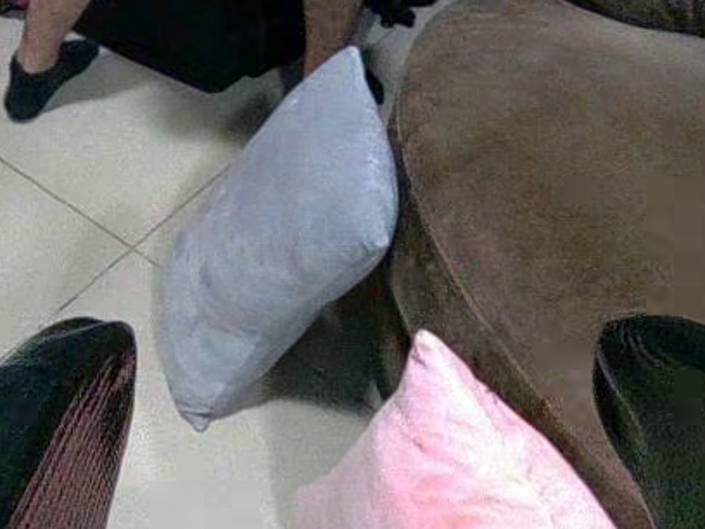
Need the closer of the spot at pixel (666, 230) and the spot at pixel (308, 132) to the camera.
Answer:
spot at pixel (666, 230)
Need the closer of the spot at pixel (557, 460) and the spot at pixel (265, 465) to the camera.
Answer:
spot at pixel (557, 460)
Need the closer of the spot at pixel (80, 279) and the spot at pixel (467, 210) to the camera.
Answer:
spot at pixel (467, 210)
